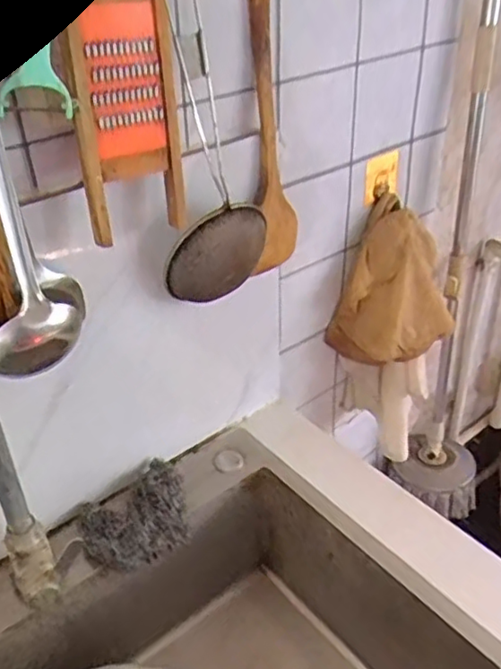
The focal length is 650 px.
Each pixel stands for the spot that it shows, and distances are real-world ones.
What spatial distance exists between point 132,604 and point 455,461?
2.239 ft

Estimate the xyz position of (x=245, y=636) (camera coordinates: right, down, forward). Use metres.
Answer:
(-0.008, 0.395, 0.857)

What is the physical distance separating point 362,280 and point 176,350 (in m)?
0.28

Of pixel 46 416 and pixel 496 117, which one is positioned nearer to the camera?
pixel 46 416

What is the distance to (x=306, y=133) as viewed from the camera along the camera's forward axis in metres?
0.74

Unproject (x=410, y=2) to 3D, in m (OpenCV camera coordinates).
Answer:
(0.183, -0.381, 0.744)

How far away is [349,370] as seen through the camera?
101.4 centimetres

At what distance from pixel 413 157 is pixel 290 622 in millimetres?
645

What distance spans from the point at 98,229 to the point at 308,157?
0.994 ft

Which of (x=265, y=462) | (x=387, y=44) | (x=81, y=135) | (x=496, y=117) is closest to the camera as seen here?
(x=81, y=135)

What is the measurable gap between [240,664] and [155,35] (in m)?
0.74

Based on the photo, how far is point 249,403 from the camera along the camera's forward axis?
92.5 cm

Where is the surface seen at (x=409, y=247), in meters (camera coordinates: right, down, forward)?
(0.213, -0.117, 0.878)

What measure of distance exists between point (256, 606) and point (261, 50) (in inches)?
27.31

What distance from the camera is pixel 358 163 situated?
0.83 metres

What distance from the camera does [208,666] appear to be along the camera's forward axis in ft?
2.72

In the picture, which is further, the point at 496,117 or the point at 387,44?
the point at 496,117

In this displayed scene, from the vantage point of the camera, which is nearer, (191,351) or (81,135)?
(81,135)

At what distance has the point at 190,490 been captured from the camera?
809 millimetres

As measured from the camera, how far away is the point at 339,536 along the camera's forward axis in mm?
769

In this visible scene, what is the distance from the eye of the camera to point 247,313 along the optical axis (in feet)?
2.77

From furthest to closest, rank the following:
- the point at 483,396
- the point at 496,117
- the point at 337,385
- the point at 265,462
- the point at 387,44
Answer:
the point at 483,396 > the point at 337,385 > the point at 496,117 > the point at 265,462 > the point at 387,44

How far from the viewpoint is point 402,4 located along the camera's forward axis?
73.9 cm
